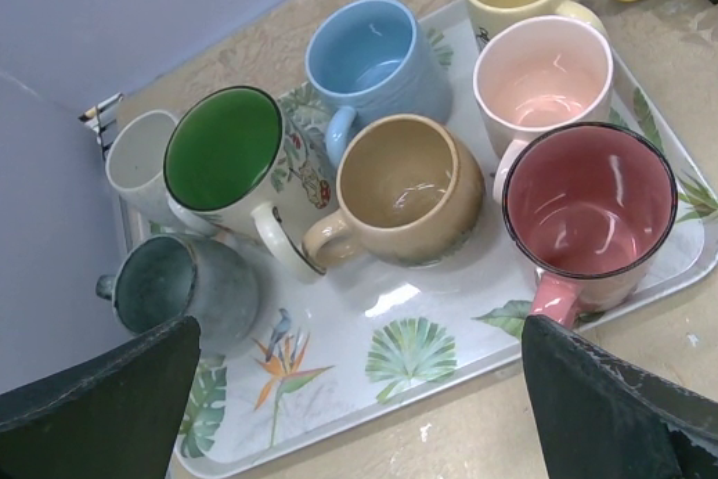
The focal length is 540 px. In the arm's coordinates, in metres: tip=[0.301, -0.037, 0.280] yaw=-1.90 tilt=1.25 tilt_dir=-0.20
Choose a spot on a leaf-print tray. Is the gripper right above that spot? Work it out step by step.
Leaf-print tray: at (356, 378)
Spot straight below the gripper: (505, 409)
Offset right in the image ≈ -0.110 m
Offset up in the image ≈ 0.026 m
Image right, in the arm's axes = (cos(yaw), sin(yaw)) = (cos(-1.90), sin(-1.90)) = (-0.323, -0.946)
Image up, in the arm's axes = (-sin(yaw), cos(yaw)) = (0.946, -0.323)
Move = offset right * image right + offset up * image up = -0.110 * (-0.323, -0.946) + 0.026 * (0.946, -0.323) = (0.060, 0.096) m
New position = tip + move = (0.301, -0.037) + (0.060, 0.096) = (0.361, 0.059) m
Length of the move = sqrt(0.060^2 + 0.096^2) = 0.113 m
Lined up (within 0.02 m)? 0.113 >= 0.02, so no
